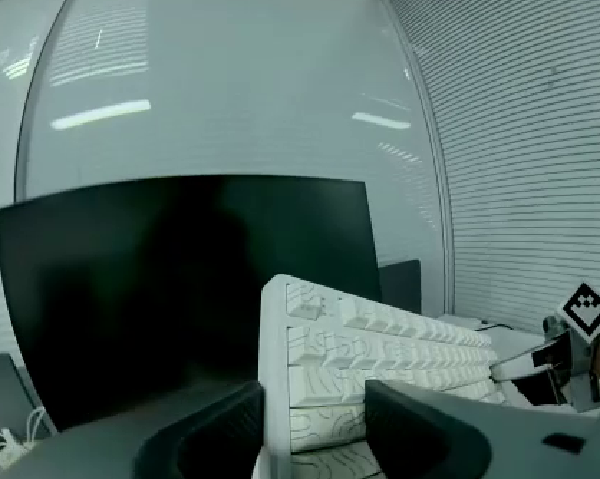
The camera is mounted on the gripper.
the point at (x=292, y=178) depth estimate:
14.7 in
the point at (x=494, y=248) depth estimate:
24.5 in
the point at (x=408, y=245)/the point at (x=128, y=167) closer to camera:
The point at (x=128, y=167)
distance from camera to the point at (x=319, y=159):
23.2 in
